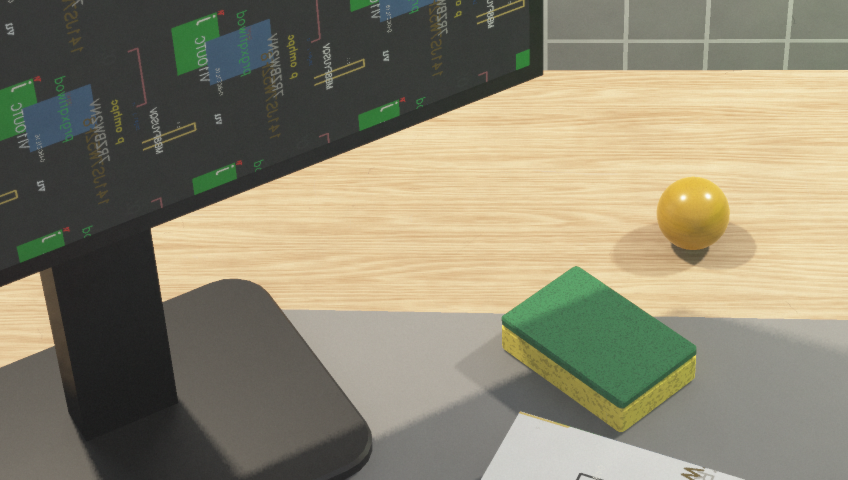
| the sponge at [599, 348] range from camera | 4.2 feet |
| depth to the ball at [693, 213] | 4.4 feet |
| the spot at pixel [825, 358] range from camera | 4.2 feet |
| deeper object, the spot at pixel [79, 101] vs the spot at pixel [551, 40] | the spot at pixel [551, 40] |
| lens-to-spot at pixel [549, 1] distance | 5.1 feet |
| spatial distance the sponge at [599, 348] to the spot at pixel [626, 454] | 0.3 feet |
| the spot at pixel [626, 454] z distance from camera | 3.9 feet |
